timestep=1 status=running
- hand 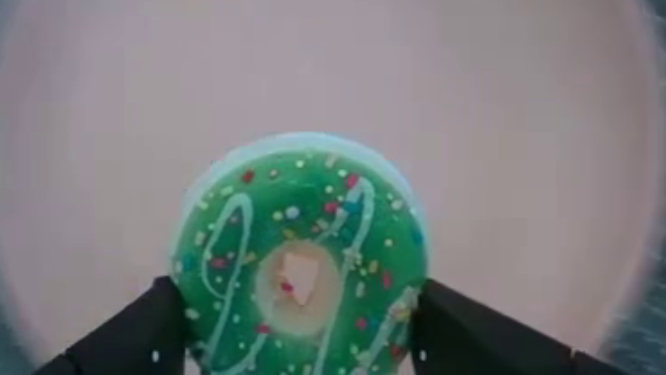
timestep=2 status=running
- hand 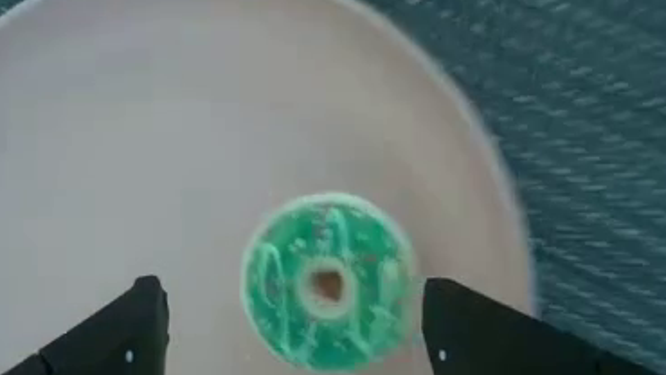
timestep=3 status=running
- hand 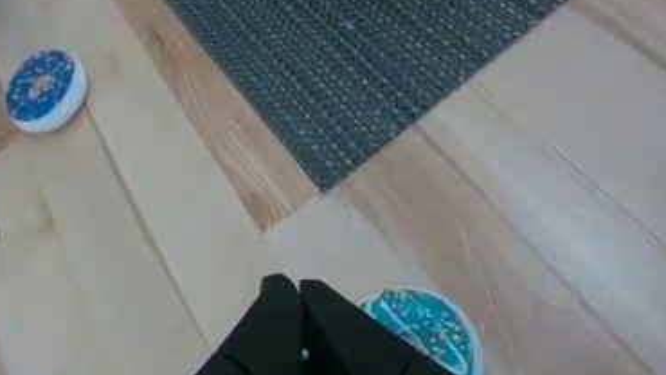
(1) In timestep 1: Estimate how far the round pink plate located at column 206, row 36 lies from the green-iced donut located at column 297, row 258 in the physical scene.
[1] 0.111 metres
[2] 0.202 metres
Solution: [1] 0.111 metres
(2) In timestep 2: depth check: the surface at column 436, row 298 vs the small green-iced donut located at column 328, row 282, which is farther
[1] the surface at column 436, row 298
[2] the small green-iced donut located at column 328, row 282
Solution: [2] the small green-iced donut located at column 328, row 282
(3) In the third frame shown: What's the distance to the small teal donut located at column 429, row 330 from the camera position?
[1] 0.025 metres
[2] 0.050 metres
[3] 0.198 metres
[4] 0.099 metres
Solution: [3] 0.198 metres
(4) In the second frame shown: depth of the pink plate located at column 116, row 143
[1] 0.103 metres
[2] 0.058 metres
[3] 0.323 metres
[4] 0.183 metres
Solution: [4] 0.183 metres
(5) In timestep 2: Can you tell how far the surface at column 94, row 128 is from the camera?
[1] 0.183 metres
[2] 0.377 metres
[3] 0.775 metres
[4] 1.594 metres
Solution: [1] 0.183 metres
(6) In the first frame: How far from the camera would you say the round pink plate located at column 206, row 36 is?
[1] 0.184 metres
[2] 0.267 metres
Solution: [1] 0.184 metres
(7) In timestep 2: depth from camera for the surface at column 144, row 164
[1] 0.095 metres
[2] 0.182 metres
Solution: [2] 0.182 metres
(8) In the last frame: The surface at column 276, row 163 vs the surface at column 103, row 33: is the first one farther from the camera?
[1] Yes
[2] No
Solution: [2] No
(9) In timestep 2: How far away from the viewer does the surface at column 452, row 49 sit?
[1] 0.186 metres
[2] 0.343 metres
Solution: [1] 0.186 metres
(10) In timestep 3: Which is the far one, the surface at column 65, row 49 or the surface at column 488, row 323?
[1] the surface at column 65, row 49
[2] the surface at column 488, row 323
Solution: [1] the surface at column 65, row 49
